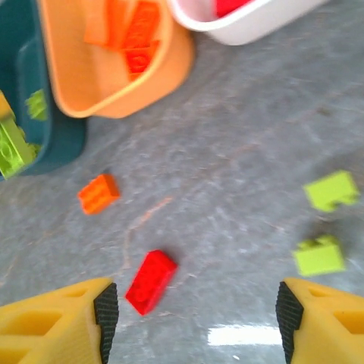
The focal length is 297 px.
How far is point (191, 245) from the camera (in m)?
0.313
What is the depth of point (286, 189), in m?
0.265
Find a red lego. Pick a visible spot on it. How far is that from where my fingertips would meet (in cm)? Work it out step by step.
Where the fingertips would meet: at (196, 291), depth ≈ 9.3 cm
Red lego: at (151, 281), depth ≈ 31.3 cm
Ahead = object depth - fingertip depth = 31.3 - 9.3 = 22.0 cm
Right of the fingertips ≈ -4.7 cm
Down from the fingertips ≈ 7.3 cm
Distance = √(ahead² + right² + down²) = √(22.0² + (-4.7)² + 7.3²) = 23.7 cm
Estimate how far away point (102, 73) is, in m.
0.383
